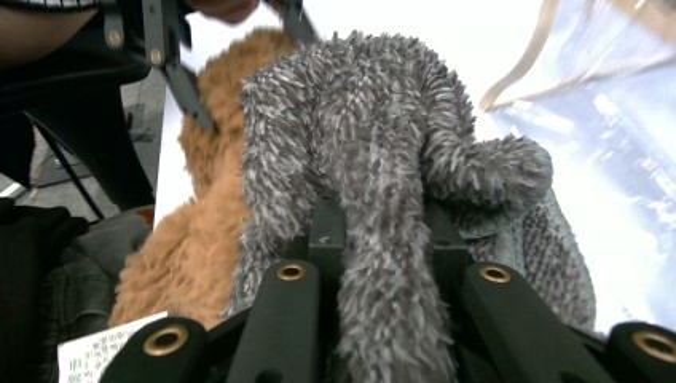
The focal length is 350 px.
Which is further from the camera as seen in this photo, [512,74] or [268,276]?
[512,74]

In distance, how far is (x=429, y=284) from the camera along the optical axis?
0.227ft

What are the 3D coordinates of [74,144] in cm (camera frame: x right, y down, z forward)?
(-33.3, -6.0, 43.4)

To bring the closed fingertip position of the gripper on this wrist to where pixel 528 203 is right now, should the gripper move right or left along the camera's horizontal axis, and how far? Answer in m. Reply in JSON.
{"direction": "right", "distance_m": 0.041}

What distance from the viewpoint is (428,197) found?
9.7 centimetres

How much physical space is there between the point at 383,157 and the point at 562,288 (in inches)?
2.53

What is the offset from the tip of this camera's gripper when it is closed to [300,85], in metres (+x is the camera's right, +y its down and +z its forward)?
(-0.021, -0.042, 0.005)

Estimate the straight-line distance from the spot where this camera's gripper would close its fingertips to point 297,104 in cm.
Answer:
4.1

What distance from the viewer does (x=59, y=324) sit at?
281mm

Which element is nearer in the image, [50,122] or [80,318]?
[80,318]

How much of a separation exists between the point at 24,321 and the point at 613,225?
0.421m

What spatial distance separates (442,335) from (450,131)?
0.055 metres

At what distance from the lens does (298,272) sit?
0.072m

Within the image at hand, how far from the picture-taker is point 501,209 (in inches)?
3.68

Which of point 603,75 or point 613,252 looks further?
point 603,75

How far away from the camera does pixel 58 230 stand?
1.094 ft

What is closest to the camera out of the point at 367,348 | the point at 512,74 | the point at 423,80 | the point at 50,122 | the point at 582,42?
the point at 367,348

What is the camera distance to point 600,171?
0.269 metres

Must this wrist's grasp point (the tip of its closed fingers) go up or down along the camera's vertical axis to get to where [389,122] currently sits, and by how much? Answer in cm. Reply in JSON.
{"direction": "up", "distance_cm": 2.6}

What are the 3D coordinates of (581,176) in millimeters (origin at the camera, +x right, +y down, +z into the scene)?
(190, -12, 268)

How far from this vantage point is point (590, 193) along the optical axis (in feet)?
0.849

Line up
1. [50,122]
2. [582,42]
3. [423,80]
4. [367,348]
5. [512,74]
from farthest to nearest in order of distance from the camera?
[50,122] > [582,42] > [512,74] > [423,80] > [367,348]

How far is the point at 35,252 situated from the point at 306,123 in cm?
29.3

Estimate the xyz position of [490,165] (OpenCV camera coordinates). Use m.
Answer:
(0.040, -0.007, 0.090)

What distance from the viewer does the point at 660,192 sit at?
0.253 m

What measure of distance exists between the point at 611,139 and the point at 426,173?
0.281m

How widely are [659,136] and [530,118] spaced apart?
9.7cm
